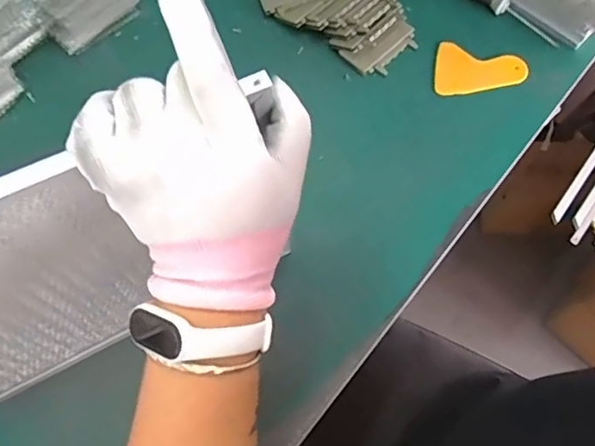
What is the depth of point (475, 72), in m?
0.619
